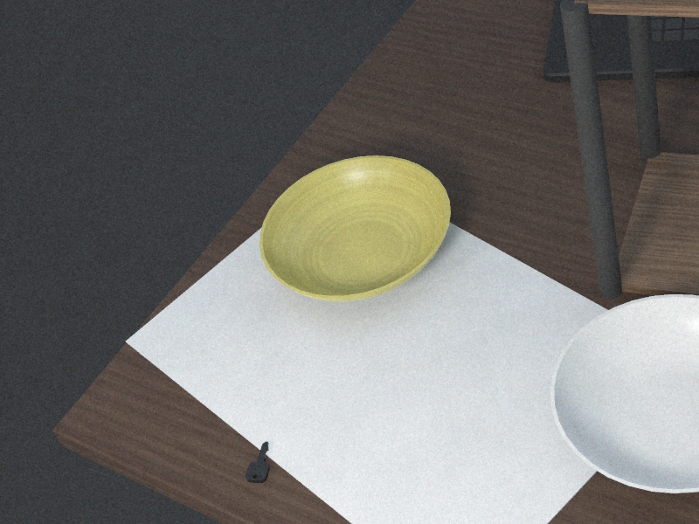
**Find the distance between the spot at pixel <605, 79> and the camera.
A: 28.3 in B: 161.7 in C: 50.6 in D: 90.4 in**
C: 50.6 in

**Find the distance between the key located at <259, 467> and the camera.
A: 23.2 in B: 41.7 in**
B: 41.7 in

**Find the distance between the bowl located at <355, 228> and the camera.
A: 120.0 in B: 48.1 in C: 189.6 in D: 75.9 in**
B: 48.1 in

